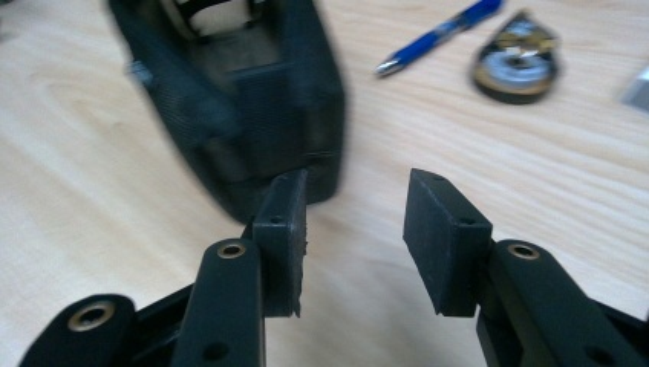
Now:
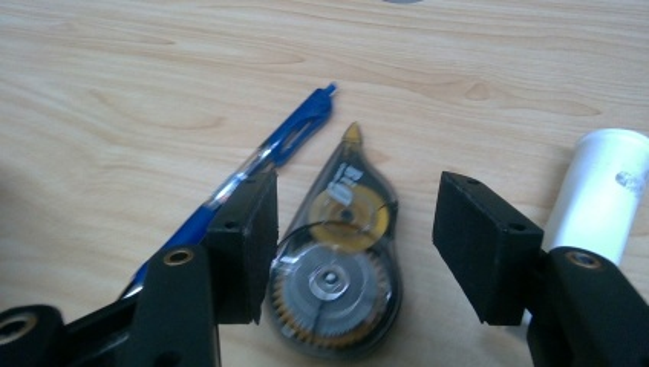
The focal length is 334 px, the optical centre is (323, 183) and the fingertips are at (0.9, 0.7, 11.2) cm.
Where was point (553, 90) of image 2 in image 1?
out of view
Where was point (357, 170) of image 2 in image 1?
[528, 23]
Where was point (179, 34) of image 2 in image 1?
out of view
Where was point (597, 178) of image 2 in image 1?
out of view
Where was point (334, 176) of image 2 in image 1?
[509, 26]
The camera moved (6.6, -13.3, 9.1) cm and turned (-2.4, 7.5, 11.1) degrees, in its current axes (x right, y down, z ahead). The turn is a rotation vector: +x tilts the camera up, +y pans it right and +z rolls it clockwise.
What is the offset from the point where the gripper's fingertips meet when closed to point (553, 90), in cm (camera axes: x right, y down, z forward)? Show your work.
Same point in image 1: out of view, so can't triangulate
Depth by eye ≈ 17.9 cm
Right of the camera = (x − centre x) × depth / focal length = (553 − 323) × 17.9 / 334 = 12.3 cm
Down from the camera = (y − centre y) × depth / focal length = (90 − 183) × 17.9 / 334 = -5.0 cm
From the fingertips = (right, down, depth) − fingertips = (12.3, -5.0, 17.9) − (0.9, 0.7, 11.2) = (11.4, -5.7, 6.7) cm
Would the fingertips close on that exact spot? no
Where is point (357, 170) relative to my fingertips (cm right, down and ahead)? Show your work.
Same point in image 1: (528, 23)
Lens distortion: small
With the camera's turn undone = (528, 23) rotated by (2.4, -7.5, -11.1) degrees = (443, -15)
Parallax in y = -15 − 170 = -185 px
Pixels from centre = -15 − 183 = -198 px
Depth = (focal length × move down − pixels from centre × move ahead) / parallax = (334 × (-13.3) − (-198) × 9.1) / (-185) = (-4442.2 − (-1801.8)) / (-185) = -2640.4 / (-185) = 14.3 cm
Right of the camera = (x − centre x) × depth / focal length = (357 − 323) × 14.3 / 334 = 1.5 cm
Down from the camera = (y − centre y) × depth / focal length = (170 − 183) × 14.3 / 334 = -0.6 cm
From the fingertips = (right, down, depth) − fingertips = (1.5, -0.6, 14.3) − (0.9, 0.7, 11.2) = (0.6, -1.3, 3.1) cm
Would the fingertips close on that exact spot? no
